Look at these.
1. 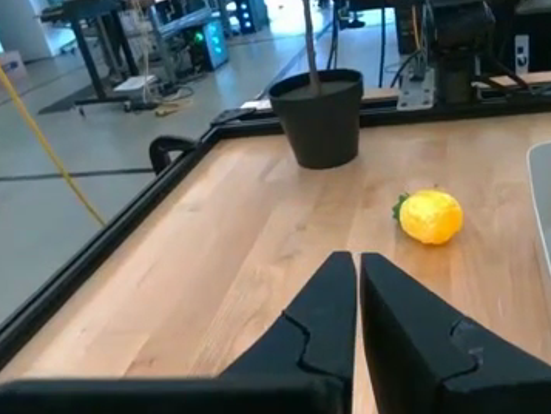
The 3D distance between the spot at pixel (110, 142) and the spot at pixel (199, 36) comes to 1.75 metres.
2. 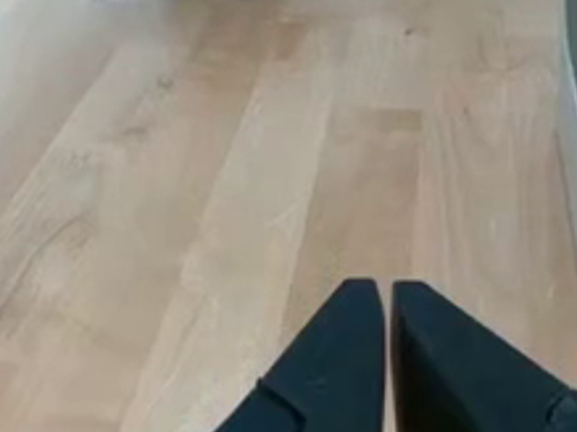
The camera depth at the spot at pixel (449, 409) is 0.08 metres.
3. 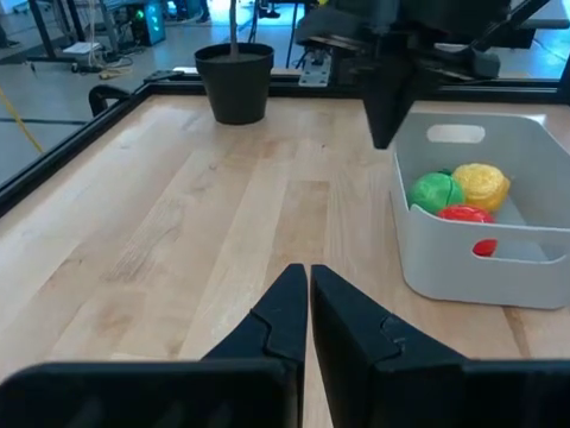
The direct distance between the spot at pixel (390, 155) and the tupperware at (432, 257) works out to 0.26 metres.
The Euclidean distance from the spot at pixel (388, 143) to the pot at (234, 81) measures 0.28 metres.
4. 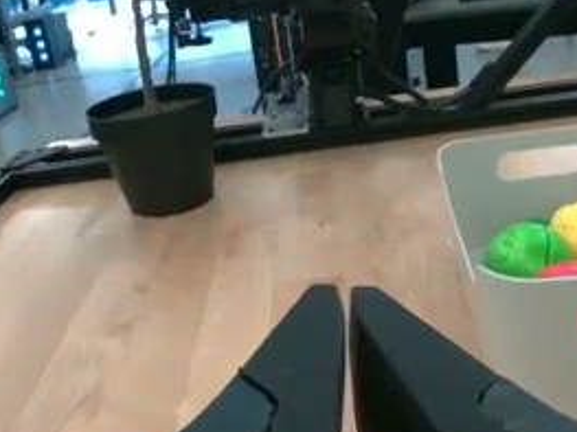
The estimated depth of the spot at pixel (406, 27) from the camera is 1.09 metres.
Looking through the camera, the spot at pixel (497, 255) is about 0.41 metres away.
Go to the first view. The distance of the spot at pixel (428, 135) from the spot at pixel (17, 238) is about 2.53 metres.
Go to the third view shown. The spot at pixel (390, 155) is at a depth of 0.50 metres.
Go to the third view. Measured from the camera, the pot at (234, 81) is 0.55 metres away.
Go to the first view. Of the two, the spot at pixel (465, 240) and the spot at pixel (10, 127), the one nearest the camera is the spot at pixel (465, 240).
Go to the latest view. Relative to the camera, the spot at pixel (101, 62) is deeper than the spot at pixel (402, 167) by 4.59 metres.
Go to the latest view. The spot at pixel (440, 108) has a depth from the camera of 0.74 metres.
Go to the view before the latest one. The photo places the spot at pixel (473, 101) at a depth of 0.65 metres.
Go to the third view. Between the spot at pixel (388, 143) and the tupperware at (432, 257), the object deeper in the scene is the spot at pixel (388, 143).
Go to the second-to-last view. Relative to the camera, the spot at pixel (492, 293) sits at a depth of 0.28 metres.
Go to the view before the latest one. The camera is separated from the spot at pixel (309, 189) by 0.44 metres.
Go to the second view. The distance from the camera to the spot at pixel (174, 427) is 0.30 metres.
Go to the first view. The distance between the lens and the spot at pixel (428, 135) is 0.65 metres.
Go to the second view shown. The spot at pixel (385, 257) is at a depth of 0.36 metres.
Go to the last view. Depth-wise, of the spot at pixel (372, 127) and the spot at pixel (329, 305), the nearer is the spot at pixel (329, 305).
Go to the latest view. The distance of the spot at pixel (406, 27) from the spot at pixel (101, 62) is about 4.54 metres.
